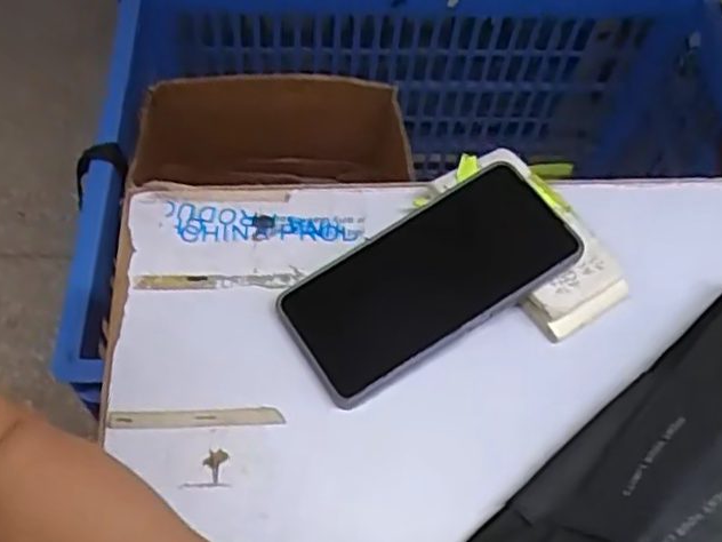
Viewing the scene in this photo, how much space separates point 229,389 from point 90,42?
1.196 meters

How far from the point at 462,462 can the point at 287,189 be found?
20.1 cm

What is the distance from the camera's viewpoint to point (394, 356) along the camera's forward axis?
0.409 meters

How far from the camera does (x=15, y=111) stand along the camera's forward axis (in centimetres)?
140.9

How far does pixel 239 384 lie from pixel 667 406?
22.1cm

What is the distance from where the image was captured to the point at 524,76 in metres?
1.189

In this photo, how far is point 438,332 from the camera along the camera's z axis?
0.414 metres

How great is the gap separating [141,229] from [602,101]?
0.965 meters

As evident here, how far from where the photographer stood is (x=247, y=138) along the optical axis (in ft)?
3.342

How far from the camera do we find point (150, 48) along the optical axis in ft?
3.424

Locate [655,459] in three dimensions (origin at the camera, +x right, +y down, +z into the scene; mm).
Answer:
(133, 85, 347)

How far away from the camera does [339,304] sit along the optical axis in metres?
0.422

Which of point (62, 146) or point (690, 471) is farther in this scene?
point (62, 146)

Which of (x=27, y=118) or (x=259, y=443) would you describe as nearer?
(x=259, y=443)

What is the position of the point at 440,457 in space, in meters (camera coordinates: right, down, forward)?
(0.041, 0.098, 0.393)

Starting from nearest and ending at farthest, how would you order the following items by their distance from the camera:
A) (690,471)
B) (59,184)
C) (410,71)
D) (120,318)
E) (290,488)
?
1. (690,471)
2. (290,488)
3. (120,318)
4. (410,71)
5. (59,184)

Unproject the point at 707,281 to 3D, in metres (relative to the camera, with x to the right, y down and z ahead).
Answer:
(0.215, 0.007, 0.475)

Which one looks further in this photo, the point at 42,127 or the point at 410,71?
the point at 42,127

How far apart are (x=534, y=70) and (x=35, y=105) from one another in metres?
0.924

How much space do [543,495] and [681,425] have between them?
7.2 centimetres

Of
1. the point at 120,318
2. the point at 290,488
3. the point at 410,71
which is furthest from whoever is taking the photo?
the point at 410,71

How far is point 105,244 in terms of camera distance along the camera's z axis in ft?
2.484

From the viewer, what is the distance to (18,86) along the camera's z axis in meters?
1.434
